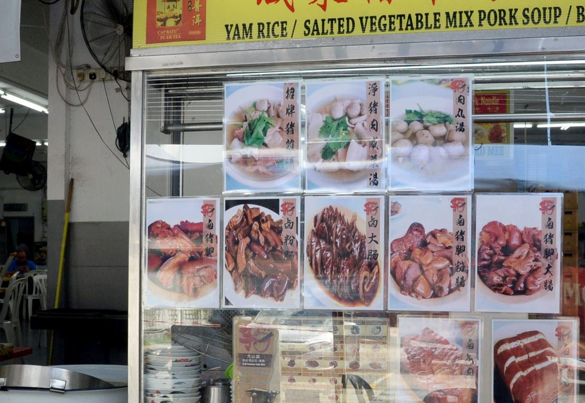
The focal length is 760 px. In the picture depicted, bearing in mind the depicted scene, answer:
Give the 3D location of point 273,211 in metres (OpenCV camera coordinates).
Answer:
(-0.06, 0.04, 2.48)

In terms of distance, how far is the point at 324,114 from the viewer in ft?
8.19

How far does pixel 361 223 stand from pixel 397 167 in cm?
21

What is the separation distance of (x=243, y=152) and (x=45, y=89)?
9.09m

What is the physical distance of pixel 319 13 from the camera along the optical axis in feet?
8.03

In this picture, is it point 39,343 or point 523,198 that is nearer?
point 523,198

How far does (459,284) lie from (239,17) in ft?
3.63

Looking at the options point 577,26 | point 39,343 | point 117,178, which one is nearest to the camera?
point 577,26

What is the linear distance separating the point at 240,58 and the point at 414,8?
57 cm

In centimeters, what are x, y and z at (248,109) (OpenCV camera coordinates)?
(-14, -30, 255)

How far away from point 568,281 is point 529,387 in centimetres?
35

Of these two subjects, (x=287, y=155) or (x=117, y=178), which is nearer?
(x=287, y=155)

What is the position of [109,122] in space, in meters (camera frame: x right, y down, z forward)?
(-1.38, -0.58, 5.81)

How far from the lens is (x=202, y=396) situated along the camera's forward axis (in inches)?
98.5

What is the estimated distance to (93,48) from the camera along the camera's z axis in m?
5.16

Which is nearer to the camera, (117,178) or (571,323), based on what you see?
(571,323)

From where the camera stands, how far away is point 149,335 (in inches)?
98.5

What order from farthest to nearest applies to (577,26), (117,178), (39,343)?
(39,343) → (117,178) → (577,26)

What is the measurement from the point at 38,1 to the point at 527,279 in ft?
17.3

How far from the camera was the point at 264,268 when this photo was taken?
8.09 ft

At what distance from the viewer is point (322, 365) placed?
7.92 feet

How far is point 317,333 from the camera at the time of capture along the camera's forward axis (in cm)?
243

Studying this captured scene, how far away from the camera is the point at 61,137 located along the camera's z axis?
19.2ft
